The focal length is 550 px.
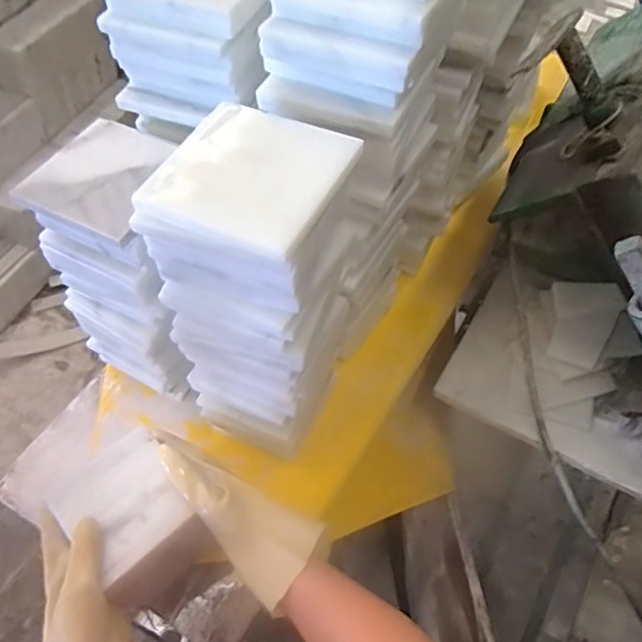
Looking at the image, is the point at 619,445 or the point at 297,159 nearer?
the point at 297,159

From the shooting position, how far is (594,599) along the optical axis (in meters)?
1.150

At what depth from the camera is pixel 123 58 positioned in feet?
1.445

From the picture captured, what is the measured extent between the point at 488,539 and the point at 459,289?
0.790 metres

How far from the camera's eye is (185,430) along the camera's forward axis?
1.951 ft

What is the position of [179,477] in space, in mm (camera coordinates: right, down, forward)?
(-120, 135, 460)

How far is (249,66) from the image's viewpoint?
1.403ft

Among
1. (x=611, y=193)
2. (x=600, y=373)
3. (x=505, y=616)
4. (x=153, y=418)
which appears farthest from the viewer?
(x=505, y=616)

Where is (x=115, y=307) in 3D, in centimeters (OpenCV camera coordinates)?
(-17.6, -0.9, 47.7)

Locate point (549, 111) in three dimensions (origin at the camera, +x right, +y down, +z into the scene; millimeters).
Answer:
(249, -223, 621)

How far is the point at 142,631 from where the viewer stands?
112.7 centimetres

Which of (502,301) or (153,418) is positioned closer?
(153,418)

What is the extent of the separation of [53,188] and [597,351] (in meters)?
0.593

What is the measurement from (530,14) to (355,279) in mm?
284

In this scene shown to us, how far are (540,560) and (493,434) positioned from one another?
0.967 feet

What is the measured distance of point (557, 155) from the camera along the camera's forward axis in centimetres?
53.5

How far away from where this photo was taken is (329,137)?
34.2cm

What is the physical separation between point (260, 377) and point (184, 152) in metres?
0.174

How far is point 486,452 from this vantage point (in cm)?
127.1

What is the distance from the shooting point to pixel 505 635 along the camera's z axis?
1.150 m

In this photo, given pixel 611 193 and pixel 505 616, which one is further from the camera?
pixel 505 616

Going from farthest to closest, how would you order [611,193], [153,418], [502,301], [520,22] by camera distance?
[502,301]
[153,418]
[520,22]
[611,193]

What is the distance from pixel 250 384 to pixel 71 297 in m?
0.193
